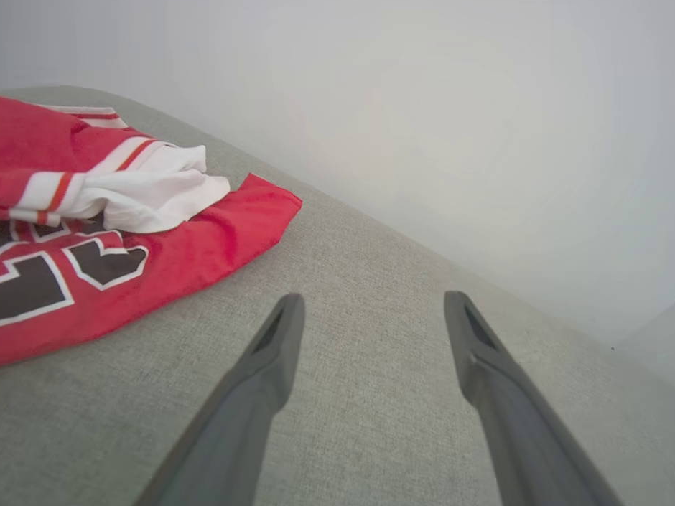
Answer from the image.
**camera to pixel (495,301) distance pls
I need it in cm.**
about 40.4 cm

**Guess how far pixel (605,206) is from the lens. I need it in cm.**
about 55.1 cm

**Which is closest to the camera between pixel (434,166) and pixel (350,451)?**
pixel (350,451)

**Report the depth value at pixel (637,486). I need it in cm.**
about 26.3 cm

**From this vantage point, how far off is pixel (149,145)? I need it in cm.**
about 25.2 cm

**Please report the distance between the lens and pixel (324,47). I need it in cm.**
about 51.5 cm

